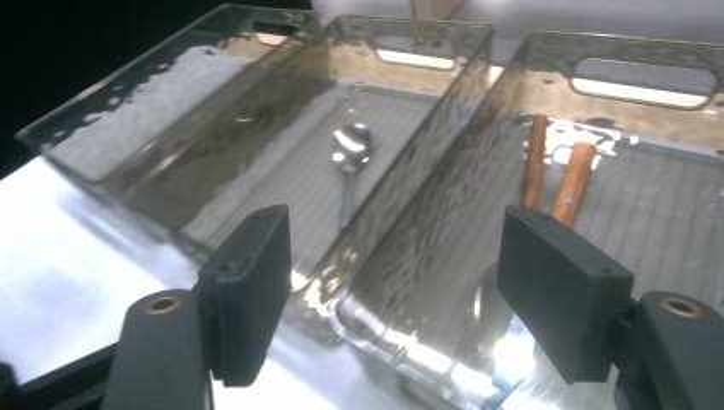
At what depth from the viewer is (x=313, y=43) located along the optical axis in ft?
1.151

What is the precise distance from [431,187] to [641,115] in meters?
0.190

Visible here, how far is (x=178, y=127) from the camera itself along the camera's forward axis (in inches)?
11.22

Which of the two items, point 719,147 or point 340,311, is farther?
point 719,147

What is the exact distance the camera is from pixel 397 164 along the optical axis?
0.215 m

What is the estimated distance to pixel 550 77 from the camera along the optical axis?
290 millimetres

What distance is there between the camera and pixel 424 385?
131 millimetres

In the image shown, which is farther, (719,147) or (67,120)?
(67,120)

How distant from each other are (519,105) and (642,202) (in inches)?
4.63

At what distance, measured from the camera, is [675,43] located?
230 mm

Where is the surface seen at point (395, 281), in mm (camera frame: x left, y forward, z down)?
(-18, 203, 41)

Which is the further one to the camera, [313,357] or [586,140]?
[586,140]

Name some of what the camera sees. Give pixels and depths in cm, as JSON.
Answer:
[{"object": "metal spoon", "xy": [352, 146], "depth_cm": 31.3}]

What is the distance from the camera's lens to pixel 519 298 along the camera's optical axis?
0.303ft

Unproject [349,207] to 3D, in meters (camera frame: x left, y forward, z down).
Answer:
(0.010, 0.297, 0.002)

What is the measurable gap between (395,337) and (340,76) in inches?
11.43

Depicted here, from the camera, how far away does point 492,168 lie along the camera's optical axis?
291 mm

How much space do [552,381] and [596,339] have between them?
5.71 inches
